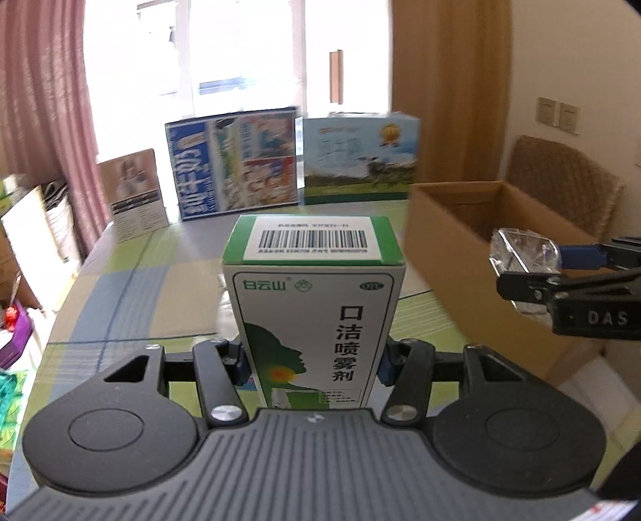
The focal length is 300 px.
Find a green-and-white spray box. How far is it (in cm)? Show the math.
Location: (315, 304)
Edge pixels: (233, 311), (394, 313)
Apparent size = sqrt((394 - 233)^2 + (313 - 311)^2) = 161 px
True size: about 5.1 cm
Distance = focal length * true size / apparent size = 300 * 5.1 / 161 = 9.5 cm
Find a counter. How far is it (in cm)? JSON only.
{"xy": [132, 288], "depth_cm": 42.1}
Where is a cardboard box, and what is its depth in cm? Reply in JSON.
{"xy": [460, 224], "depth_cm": 31.6}
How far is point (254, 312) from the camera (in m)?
0.09
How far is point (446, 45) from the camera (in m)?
0.62
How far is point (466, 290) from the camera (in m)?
0.32
